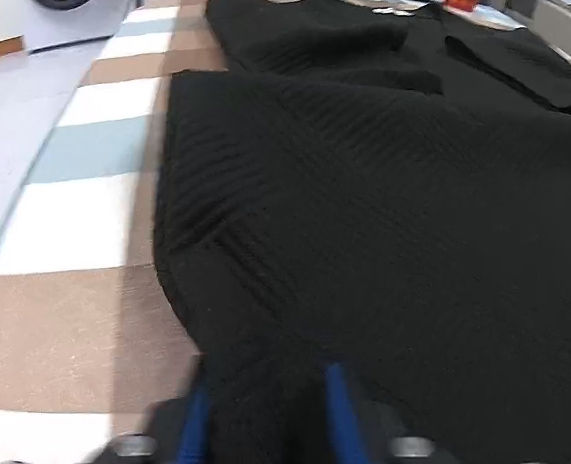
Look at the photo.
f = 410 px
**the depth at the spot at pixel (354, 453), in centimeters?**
around 7.6 cm

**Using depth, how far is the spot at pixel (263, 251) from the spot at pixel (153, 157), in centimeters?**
around 13.0 cm

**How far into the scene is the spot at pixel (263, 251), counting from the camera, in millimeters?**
around 157 mm

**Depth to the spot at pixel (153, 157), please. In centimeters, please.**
around 24.9 cm

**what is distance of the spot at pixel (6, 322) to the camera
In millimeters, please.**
around 147 mm

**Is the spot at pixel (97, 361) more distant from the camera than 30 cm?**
nope

